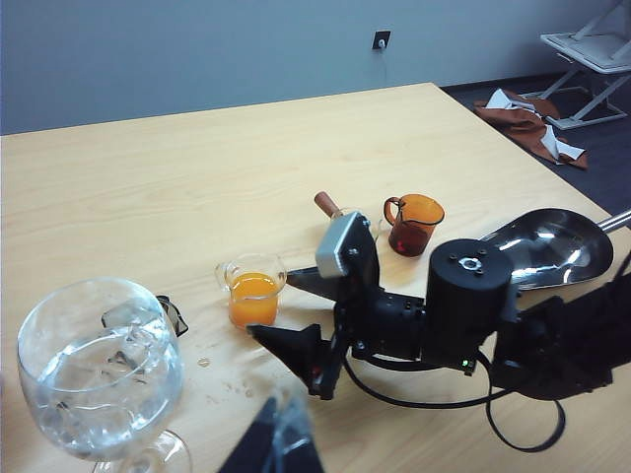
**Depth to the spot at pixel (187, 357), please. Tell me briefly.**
Depth: 43.0 cm.

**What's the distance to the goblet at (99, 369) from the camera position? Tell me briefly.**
Roughly 23.5 cm from the viewpoint.

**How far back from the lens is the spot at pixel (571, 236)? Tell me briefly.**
Its depth is about 59.3 cm.

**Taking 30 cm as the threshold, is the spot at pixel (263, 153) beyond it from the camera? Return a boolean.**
true

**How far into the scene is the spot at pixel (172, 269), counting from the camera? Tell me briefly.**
About 50.3 cm.

